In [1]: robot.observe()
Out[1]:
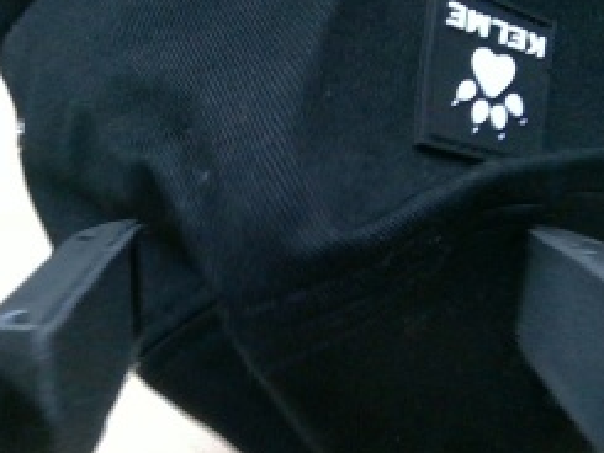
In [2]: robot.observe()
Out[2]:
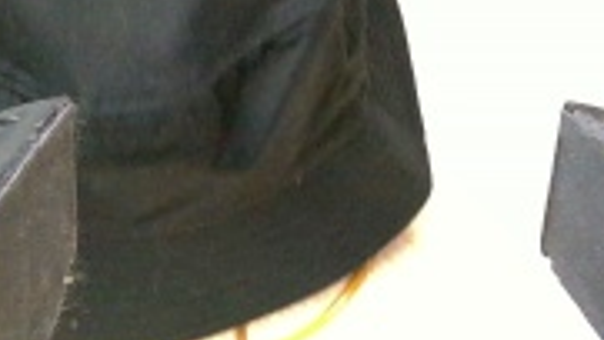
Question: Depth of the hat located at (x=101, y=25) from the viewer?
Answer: Close to 7.7 in.

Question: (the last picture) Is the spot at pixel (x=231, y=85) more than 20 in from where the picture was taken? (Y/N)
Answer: N

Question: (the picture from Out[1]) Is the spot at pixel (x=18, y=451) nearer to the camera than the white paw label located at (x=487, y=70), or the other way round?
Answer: The closer one is the spot at pixel (x=18, y=451).

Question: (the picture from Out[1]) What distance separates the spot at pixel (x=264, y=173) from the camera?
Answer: Roughly 3.6 in from the viewpoint.

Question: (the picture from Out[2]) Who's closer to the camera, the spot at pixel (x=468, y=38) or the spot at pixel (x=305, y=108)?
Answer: It's the spot at pixel (x=305, y=108).

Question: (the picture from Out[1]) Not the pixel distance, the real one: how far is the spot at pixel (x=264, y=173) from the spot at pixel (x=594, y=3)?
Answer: About 2.7 in apart.

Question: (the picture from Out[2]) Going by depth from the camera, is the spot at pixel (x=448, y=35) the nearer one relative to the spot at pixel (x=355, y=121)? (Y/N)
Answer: N

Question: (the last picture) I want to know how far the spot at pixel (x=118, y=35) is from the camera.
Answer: Estimated at 7.7 in.

